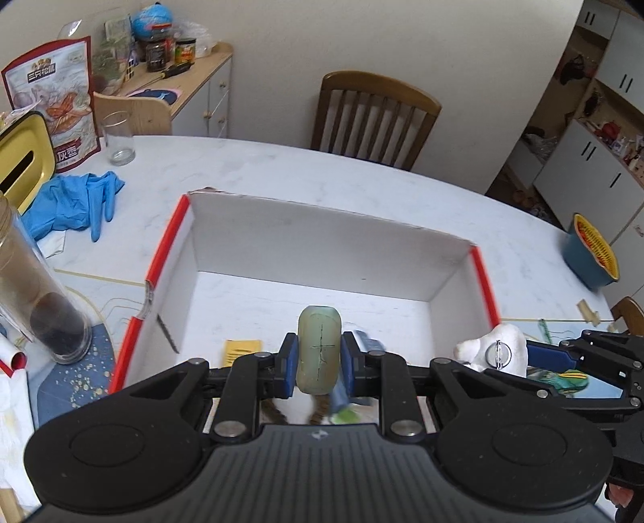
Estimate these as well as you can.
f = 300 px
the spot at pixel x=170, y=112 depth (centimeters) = 46
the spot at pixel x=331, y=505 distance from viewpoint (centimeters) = 4
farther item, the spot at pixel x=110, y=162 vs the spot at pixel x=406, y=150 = spot at pixel x=406, y=150
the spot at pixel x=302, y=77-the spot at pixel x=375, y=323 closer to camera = spot at pixel x=375, y=323
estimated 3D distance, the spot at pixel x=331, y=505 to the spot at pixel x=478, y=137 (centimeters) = 144
